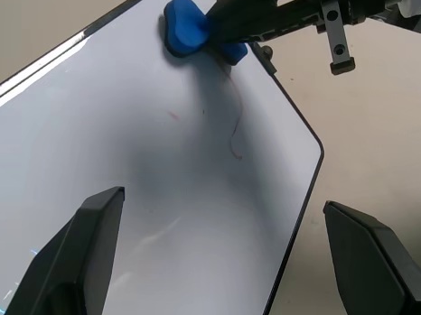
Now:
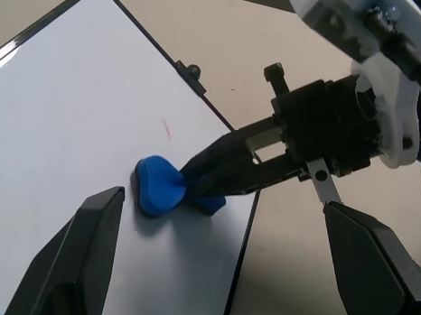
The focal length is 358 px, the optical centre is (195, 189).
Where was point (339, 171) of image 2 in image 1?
moved
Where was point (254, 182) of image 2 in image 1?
moved
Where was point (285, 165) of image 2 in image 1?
moved
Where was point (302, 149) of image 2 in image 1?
moved
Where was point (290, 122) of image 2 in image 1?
moved
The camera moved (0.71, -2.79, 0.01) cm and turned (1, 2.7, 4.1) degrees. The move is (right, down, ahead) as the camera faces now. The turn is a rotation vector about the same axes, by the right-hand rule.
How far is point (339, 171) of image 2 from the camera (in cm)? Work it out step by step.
Match in image 1: it moved, so can't triangulate
Depth ≈ 21.9 cm
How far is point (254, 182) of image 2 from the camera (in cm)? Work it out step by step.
Match in image 1: it moved, so can't triangulate
Depth ≈ 24.3 cm
